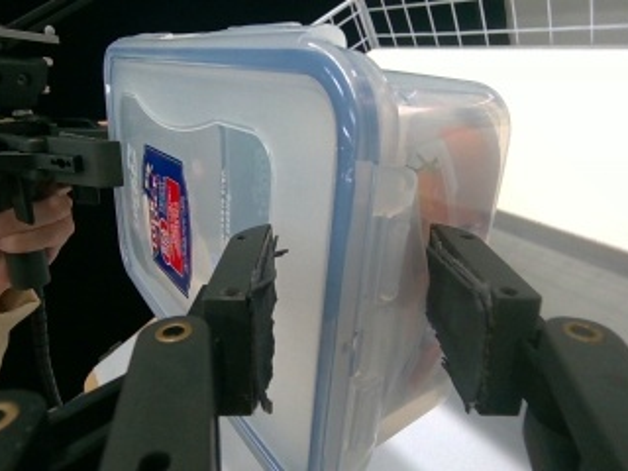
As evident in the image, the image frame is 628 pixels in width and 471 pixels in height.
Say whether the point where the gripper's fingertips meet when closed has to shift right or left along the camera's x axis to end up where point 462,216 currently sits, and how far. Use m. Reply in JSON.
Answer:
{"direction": "right", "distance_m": 0.029}

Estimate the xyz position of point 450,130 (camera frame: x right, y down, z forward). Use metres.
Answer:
(0.031, -0.024, 0.097)

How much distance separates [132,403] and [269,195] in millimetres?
70

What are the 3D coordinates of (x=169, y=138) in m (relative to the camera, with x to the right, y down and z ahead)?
(-0.062, -0.042, 0.184)

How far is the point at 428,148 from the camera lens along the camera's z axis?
0.305ft

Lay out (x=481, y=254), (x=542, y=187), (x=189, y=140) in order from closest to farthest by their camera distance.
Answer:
(x=481, y=254) → (x=189, y=140) → (x=542, y=187)

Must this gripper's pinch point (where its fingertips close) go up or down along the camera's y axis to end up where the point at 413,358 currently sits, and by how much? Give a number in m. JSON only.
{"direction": "down", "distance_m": 0.025}

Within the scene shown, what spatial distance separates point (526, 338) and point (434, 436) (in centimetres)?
30.8

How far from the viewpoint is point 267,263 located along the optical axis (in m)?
0.086

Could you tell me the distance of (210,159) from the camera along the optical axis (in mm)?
154

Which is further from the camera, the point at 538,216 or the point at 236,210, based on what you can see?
the point at 538,216

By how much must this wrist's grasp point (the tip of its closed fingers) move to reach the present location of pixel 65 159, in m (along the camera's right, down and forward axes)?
(-0.133, -0.044, 0.099)

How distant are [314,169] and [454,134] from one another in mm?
34

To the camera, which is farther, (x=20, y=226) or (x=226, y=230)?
(x=20, y=226)

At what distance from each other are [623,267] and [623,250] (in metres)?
0.021

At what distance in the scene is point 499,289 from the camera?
71 millimetres

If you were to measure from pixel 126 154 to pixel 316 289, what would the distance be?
0.183 metres

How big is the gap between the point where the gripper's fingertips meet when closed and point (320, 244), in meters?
0.024

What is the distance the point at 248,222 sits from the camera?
0.130m

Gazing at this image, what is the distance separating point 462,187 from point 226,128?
7.4 centimetres

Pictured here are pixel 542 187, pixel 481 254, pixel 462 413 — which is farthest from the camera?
pixel 542 187

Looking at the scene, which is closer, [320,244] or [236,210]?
[320,244]

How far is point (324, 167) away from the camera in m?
0.088

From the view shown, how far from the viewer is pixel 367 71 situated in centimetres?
8.0

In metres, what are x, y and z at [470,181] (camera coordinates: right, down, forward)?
(0.040, -0.014, 0.109)

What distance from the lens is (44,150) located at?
220mm

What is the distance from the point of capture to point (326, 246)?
88 mm
